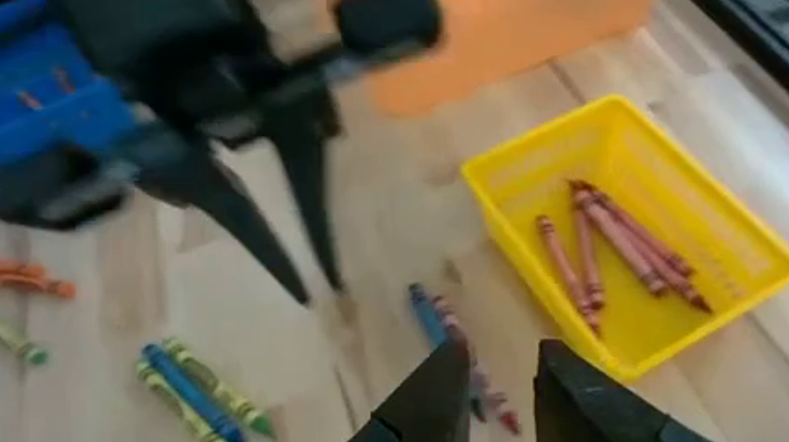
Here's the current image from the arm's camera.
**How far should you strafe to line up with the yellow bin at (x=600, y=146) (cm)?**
8.0 to the right

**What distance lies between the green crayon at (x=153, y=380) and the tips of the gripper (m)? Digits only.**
0.294

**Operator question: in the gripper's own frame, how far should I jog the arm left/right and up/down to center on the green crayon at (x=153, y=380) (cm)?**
18.1 to the left, then 12.0 down

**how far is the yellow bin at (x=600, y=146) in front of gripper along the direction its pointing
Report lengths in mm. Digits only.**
285

